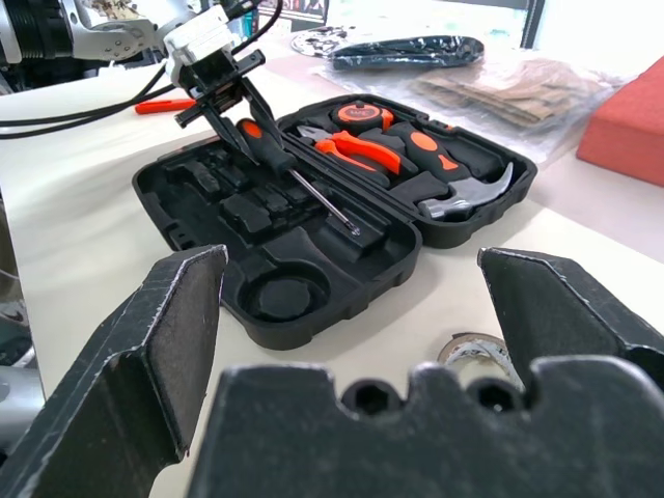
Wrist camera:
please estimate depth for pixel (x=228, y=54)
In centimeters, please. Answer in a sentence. Pixel (x=228, y=54) sits 34.6 cm from the camera.
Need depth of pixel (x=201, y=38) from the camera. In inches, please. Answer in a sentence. Measured from the camera, pixel (x=201, y=38) is 12.9 in away.
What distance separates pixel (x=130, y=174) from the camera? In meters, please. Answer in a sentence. The estimated depth of pixel (x=130, y=174) from the camera is 0.426 m.
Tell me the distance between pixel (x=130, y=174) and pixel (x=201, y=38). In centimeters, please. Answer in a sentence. From pixel (x=130, y=174) to pixel (x=201, y=38) it is 17.1 cm.
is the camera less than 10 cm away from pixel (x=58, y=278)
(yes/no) no
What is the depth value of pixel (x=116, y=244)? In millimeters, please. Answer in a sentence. Pixel (x=116, y=244) is at a depth of 340 mm.
